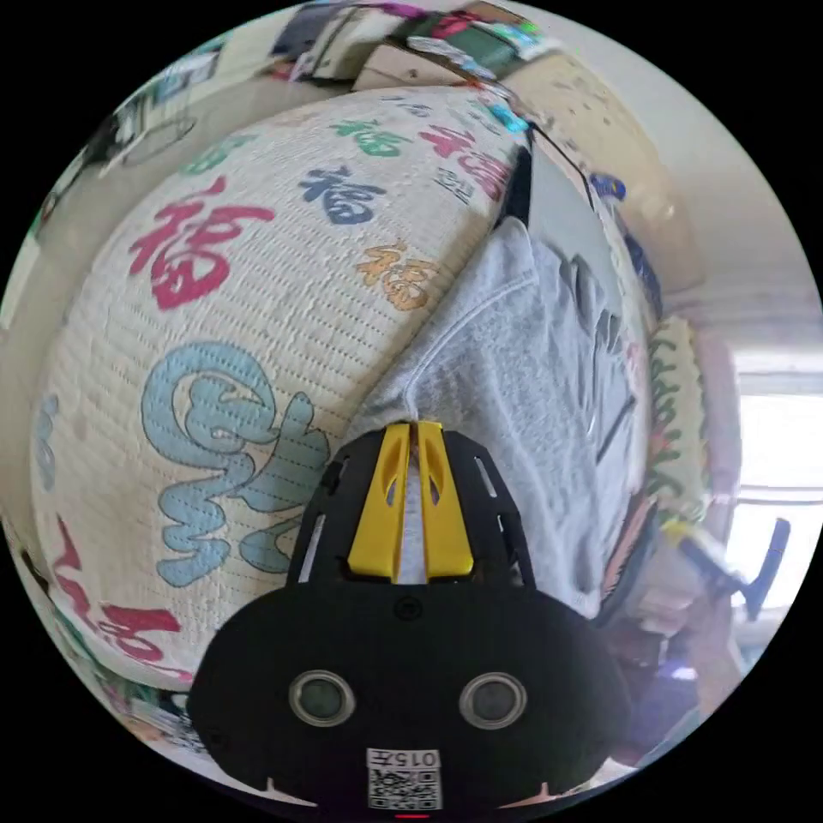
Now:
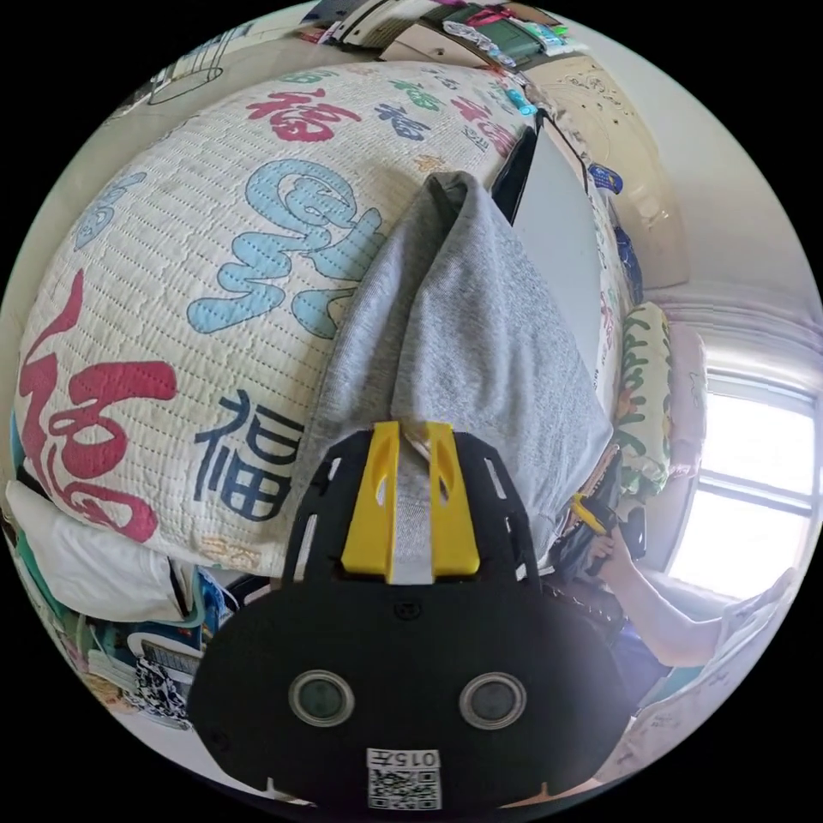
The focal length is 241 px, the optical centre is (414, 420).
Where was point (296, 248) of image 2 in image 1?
[220, 490]
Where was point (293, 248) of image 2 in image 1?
[218, 491]
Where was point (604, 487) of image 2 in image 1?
[637, 547]
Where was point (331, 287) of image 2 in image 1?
[273, 523]
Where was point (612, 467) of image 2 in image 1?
[645, 524]
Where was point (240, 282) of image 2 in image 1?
[185, 542]
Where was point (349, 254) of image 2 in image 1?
[282, 474]
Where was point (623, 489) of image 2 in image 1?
[660, 529]
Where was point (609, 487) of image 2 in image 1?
[641, 545]
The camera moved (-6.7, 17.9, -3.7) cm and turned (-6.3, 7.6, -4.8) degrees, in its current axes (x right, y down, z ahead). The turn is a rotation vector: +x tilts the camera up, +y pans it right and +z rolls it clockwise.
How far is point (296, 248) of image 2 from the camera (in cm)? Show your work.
Same point in image 1: (220, 490)
Lens distortion: too large to triangulate
Depth by eye ≈ 16.7 cm
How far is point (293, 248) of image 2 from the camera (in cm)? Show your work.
Same point in image 1: (218, 491)
Lens distortion: too large to triangulate
Depth by eye ≈ 16.6 cm
